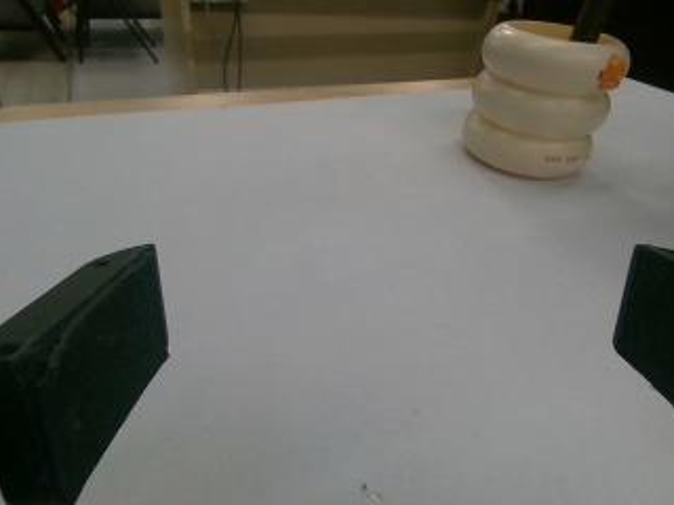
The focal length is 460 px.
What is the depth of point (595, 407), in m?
0.186
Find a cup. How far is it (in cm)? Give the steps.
Position in the image: (546, 78)
Endpoints: (474, 82), (604, 115)
Apparent span = sqrt((604 - 474)^2 + (115 - 82)^2) = 134 px
Real span: about 9.6 cm
Depth = focal length * real span / apparent span = 460 * 9.6 / 134 = 33.0 cm
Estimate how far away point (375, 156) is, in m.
0.364
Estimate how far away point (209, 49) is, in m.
1.477
